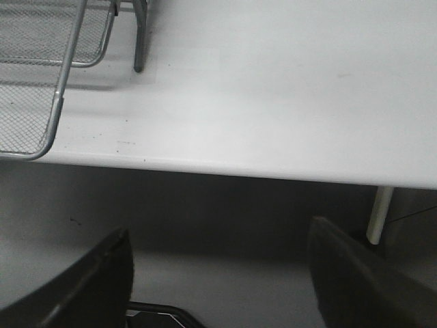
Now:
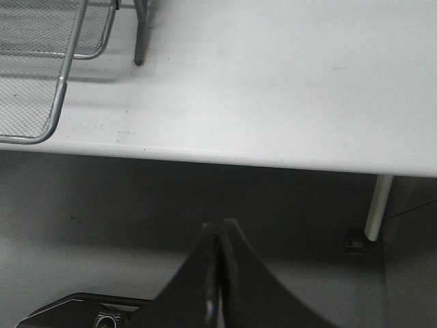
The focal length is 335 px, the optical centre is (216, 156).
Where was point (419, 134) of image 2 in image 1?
[428, 145]
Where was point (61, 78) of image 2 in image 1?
[57, 92]
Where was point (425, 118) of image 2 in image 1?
[434, 128]
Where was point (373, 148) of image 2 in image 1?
[381, 159]
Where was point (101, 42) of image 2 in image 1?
[99, 50]
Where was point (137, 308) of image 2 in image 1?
[138, 312]
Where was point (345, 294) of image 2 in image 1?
hidden
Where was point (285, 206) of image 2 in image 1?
[286, 208]
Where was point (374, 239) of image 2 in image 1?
[376, 243]
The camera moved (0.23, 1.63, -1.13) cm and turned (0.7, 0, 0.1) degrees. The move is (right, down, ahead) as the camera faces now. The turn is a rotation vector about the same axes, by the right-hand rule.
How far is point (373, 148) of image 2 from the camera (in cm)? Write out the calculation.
In image 1: (381, 159)
Lens distortion: small
Corrected for the turn = (381, 159) rotated by (-0.7, 0, -0.1) degrees = (381, 163)
Shift in y = 163 - 148 = 15 px
Pixels from centre = 163 - 156 = 7 px
Depth = (focal length × move down - pixels from centre × move ahead) / shift = (335 × 1.63 - 7 × (-1.13)) / 15 = (546.05 - (-7.91)) / 15 = 553.96 / 15 = 36.9 cm
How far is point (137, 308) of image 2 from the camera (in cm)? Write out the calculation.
In image 1: (138, 312)
Lens distortion: small
Corrected for the turn = (138, 312) rotated by (-0.7, 0, -0.1) degrees = (138, 317)
Shift in y = 317 - 308 = 9 px, too small to triangulate
Depth ≈ 97.9 cm
